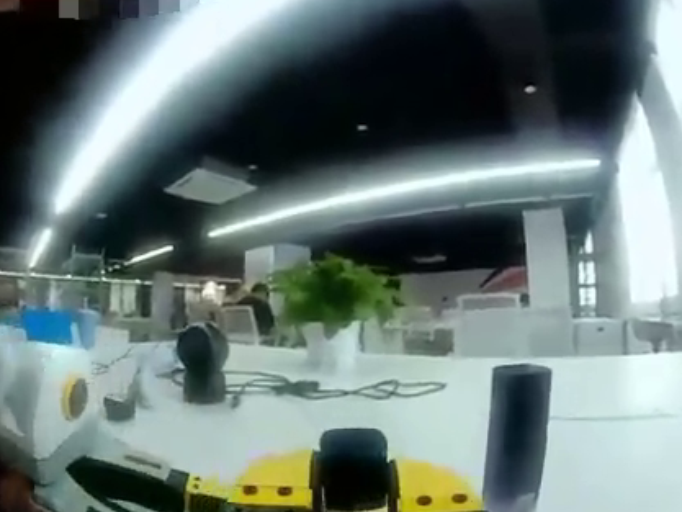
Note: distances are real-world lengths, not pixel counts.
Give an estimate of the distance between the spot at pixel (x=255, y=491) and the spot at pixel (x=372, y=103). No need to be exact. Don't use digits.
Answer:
three hundred one centimetres
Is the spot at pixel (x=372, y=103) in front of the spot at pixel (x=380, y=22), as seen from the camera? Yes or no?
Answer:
no
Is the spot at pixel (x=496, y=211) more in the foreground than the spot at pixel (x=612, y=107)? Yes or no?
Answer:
no
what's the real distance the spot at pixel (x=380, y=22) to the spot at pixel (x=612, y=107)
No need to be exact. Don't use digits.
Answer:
two hundred twenty-four centimetres
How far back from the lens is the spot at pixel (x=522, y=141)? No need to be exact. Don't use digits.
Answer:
three hundred eight centimetres
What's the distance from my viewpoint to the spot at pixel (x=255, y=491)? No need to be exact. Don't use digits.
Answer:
seven centimetres
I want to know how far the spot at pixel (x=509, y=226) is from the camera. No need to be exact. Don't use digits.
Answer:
four hundred ninety-three centimetres
